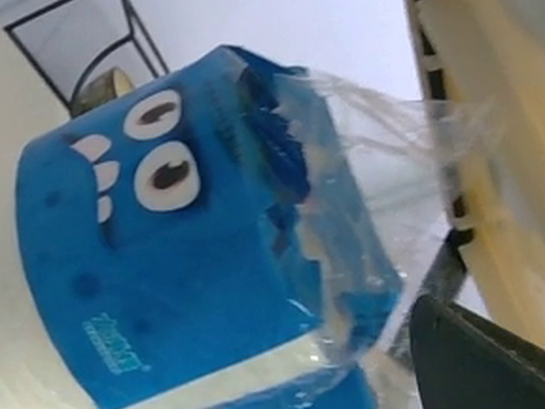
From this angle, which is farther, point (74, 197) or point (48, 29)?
point (48, 29)

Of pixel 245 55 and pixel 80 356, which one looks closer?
pixel 80 356

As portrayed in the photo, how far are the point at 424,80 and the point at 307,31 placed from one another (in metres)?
0.406

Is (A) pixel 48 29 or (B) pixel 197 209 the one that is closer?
(B) pixel 197 209

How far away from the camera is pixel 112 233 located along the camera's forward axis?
0.203 meters

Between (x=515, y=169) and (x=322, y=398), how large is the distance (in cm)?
12.9

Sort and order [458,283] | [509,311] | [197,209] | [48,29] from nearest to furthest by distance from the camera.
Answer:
1. [197,209]
2. [509,311]
3. [458,283]
4. [48,29]

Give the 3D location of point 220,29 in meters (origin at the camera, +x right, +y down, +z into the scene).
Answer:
(-0.052, -0.173, 0.740)

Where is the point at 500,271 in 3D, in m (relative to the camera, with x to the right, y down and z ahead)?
(0.140, 0.042, 0.469)

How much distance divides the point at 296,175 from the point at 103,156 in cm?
5.7

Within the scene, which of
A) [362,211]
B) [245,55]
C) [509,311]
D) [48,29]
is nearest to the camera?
[245,55]

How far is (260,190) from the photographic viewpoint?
19.9 centimetres

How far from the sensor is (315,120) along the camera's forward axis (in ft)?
0.795

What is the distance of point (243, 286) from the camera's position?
19.9cm

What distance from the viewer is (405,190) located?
284mm

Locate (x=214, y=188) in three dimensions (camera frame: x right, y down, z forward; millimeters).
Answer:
(-16, -4, 199)

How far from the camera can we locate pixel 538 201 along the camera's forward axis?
304mm

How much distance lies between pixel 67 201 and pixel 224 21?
0.551m

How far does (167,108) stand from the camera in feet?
0.717

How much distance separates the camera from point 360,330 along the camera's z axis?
0.787 feet

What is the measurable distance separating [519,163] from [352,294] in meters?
0.115

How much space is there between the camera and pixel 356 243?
259 mm

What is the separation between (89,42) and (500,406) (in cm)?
65.9
